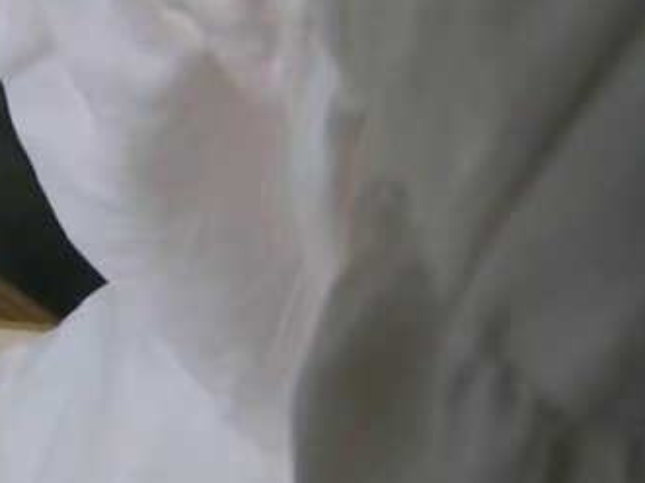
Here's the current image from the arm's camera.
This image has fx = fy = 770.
Query: please estimate depth for the surface at 597,341
A rough figure will do. Don't use digits.
Result: Sixty-seven millimetres.
Query: How much distance lies between the surface at 597,341 and the surface at 573,400, point to point? A rough figure will do. Don't use digits.
Result: Six millimetres.
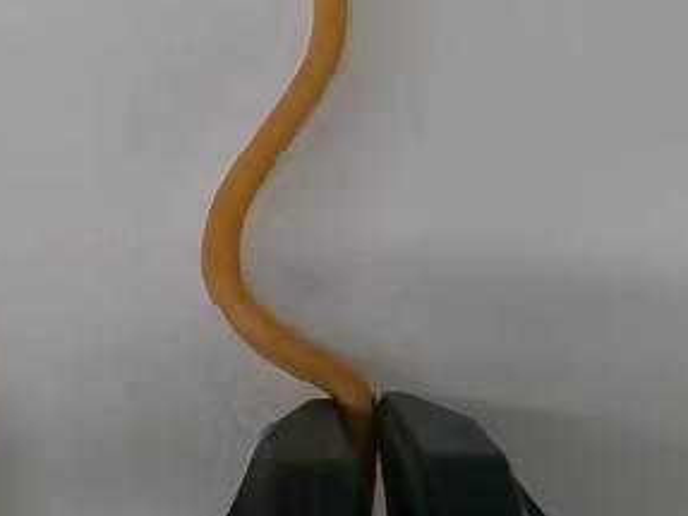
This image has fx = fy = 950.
Query: please estimate depth for the surface at 468,99
A rough figure will do. Don't use digits.
Result: One hundred eighteen millimetres.
Query: How much distance lies between the surface at 37,193 and the surface at 442,502, point to point? A rough figure will do. Don't use digits.
Result: Sixty-four millimetres.
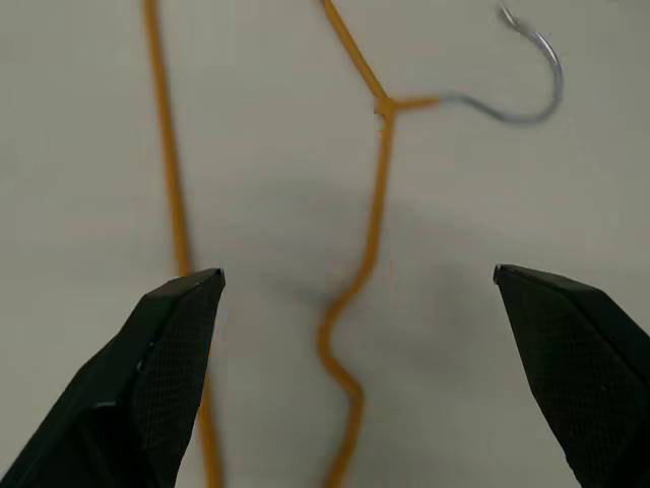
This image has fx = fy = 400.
Query: please estimate depth for the surface at 375,103
A rough figure will do. Don't use digits.
Result: One hundred sixty-one millimetres.
Query: How much distance lies between the surface at 542,298 and the surface at 619,374, point to point? A rough figure will do. Don't use digits.
Result: Twenty-two millimetres.
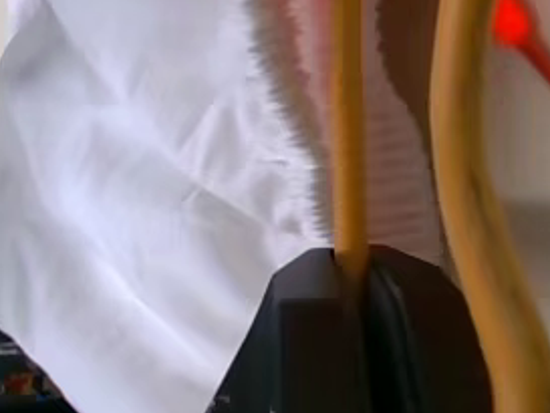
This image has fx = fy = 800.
Query: please estimate depth for the surface at 252,359
A rough figure will do. Don't use digits.
Result: Seventy-three millimetres.
Query: How much distance lies between the surface at 127,391 and the surface at 464,210, point to point? A rough figure will do. Don't use digits.
Result: One hundred forty-six millimetres.
